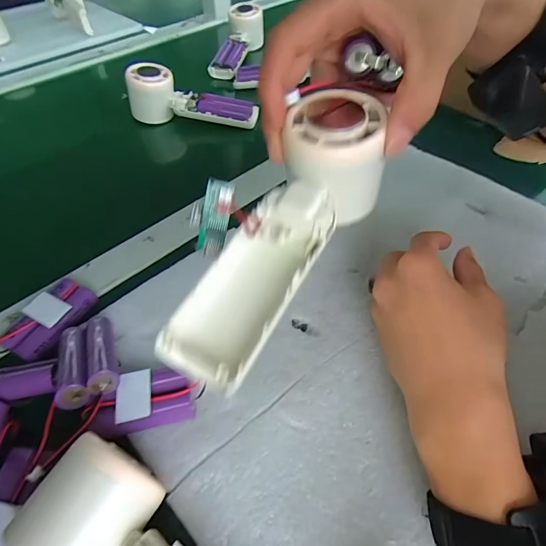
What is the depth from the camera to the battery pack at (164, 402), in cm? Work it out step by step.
Opposite edges: (96, 413), (203, 388)
Physical span across the view ≈ 7.0 cm
Apparent span = √((203 − 96)² + (413 − 388)²) = 110 px
Focal length ≈ 380 px
Distance = focal length × physical span / apparent span = 380 × 7.0 / 110 = 24.2 cm
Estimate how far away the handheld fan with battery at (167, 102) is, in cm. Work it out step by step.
Opposite edges: (128, 101), (259, 107)
Physical span across the view ≈ 16.5 cm
Apparent span = √((259 − 128)² + (107 − 101)²) = 131 px
Distance = focal length × physical span / apparent span = 380 × 16.5 / 131 = 47.9 cm
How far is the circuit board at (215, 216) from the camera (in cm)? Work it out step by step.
Opposite edges: (220, 179), (204, 254)
Physical span across the view ≈ 4.1 cm
Apparent span = √((220 − 204)² + (254 − 179)²) = 77 px
Distance = focal length × physical span / apparent span = 380 × 4.1 / 77 = 20.2 cm
